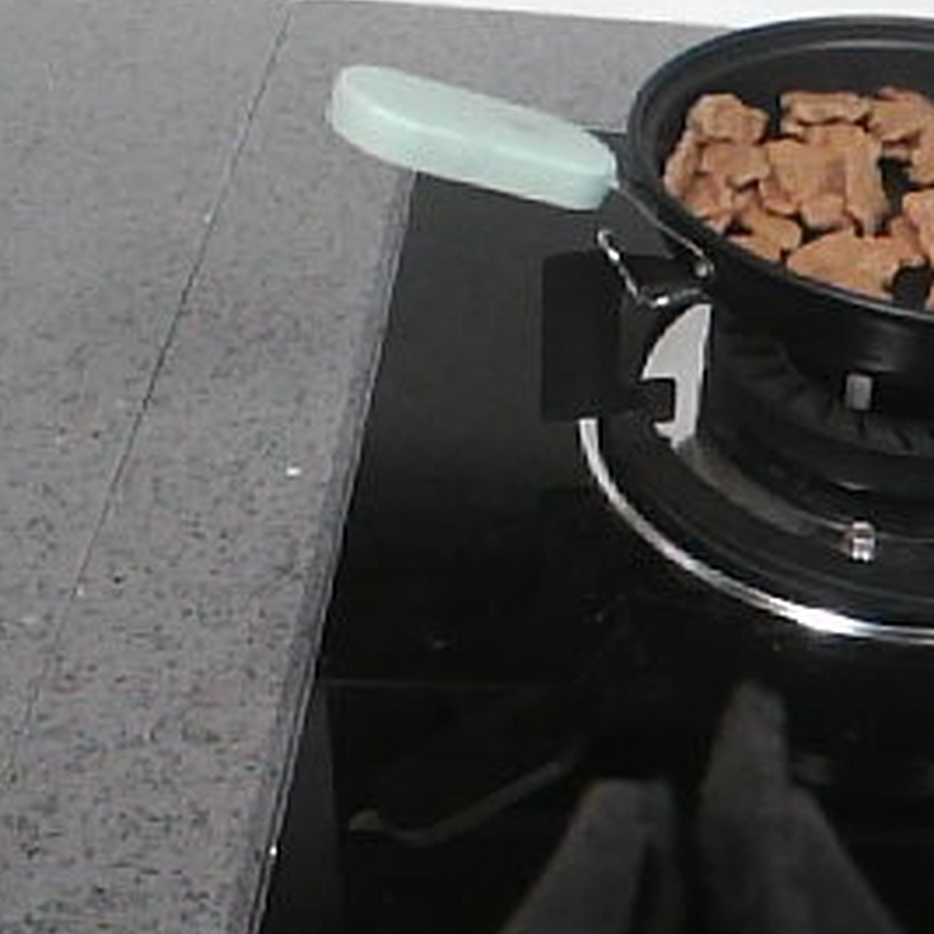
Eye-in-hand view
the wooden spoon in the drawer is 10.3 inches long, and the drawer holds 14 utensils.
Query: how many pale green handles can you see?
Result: there is one pale green handle.
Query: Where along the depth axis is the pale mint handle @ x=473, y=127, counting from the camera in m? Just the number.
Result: 0.361
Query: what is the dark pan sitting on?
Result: the pan is sitting on a burner of the black stove.
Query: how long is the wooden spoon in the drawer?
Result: 10.3 inches
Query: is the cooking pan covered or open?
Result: it's open, with no lid on it.
